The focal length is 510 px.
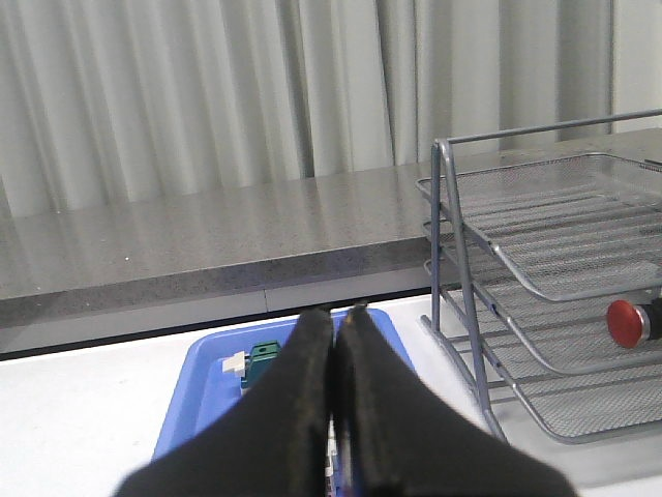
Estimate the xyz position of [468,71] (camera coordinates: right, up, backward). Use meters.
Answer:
(0.364, 0.411, -1.365)

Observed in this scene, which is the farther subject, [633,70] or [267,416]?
[633,70]

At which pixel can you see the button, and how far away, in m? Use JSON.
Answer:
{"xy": [625, 322], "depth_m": 0.405}

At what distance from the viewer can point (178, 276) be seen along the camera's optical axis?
0.738 meters

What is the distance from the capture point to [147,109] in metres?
1.318

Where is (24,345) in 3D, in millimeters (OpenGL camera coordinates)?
(-451, -175, -749)

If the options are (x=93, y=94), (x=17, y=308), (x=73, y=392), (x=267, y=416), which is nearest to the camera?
(x=267, y=416)

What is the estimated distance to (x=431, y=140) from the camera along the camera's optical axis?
138.1cm

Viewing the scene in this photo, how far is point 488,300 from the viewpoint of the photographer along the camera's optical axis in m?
0.445

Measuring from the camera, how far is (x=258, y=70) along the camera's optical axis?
1.323 metres

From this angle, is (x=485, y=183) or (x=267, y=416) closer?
(x=267, y=416)

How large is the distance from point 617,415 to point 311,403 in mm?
489

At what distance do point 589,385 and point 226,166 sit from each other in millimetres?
1074

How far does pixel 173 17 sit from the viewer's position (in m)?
1.254

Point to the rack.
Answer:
[455,241]

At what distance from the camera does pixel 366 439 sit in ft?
0.234

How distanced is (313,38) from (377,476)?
1.321 m

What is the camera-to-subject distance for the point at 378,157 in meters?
1.371

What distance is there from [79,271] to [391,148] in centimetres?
85.7
